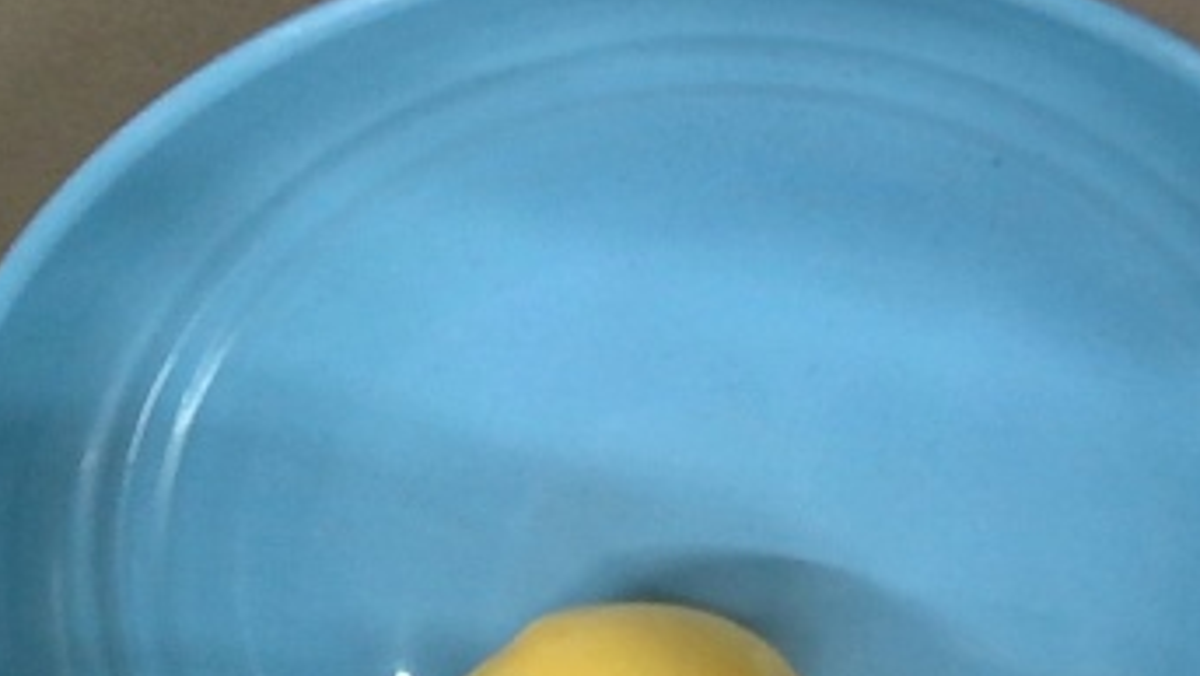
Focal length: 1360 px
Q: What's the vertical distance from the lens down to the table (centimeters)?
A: 15.5 centimetres
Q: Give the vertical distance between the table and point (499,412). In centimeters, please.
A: 0.0 centimetres
